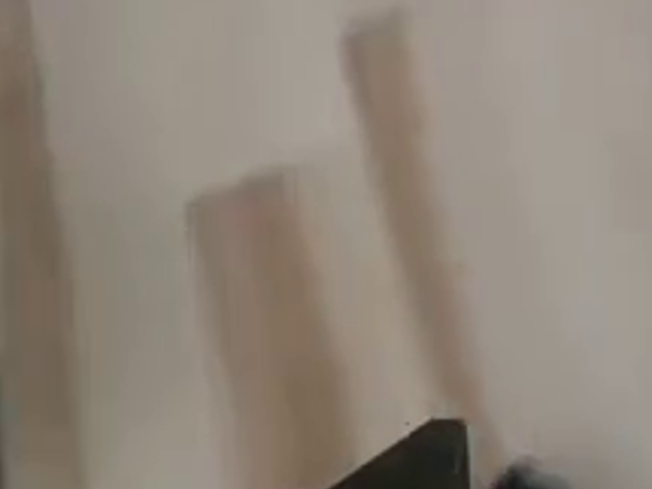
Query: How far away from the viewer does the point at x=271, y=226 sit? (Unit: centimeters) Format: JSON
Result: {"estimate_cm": 23.1}
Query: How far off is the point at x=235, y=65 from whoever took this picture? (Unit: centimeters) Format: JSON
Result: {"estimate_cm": 25.0}
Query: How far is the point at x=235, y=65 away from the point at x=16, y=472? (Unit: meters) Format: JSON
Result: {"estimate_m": 0.106}
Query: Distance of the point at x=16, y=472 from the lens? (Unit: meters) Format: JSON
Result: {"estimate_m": 0.241}
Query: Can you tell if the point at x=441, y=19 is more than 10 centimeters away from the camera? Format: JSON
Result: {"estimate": true}
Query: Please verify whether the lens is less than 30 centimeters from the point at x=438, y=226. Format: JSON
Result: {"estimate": true}
